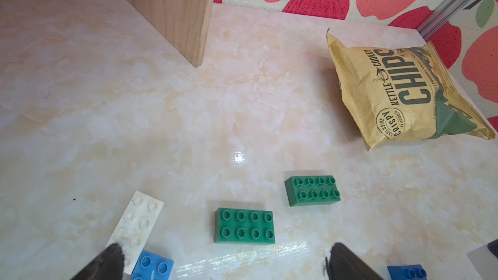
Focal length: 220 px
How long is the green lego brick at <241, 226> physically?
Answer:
Approximately 0.065 m
